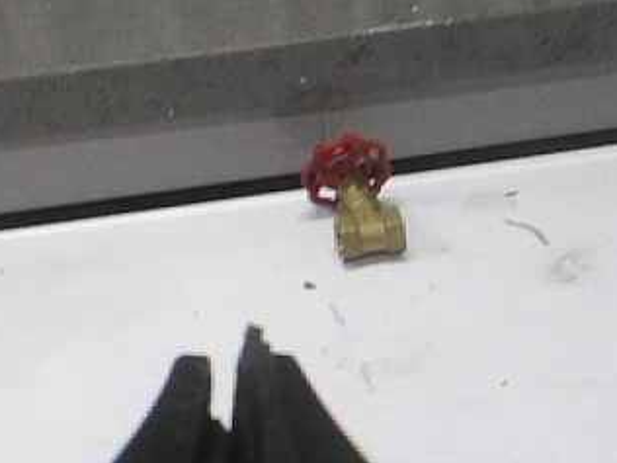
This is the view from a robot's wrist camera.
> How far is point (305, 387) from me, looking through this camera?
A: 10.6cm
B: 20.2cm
A
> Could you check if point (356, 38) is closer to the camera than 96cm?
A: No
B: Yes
B
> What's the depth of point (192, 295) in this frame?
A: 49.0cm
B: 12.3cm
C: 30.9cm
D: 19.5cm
A
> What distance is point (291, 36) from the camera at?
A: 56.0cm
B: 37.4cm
A
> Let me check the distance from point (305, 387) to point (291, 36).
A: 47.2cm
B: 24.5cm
A
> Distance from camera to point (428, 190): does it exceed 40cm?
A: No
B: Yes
B
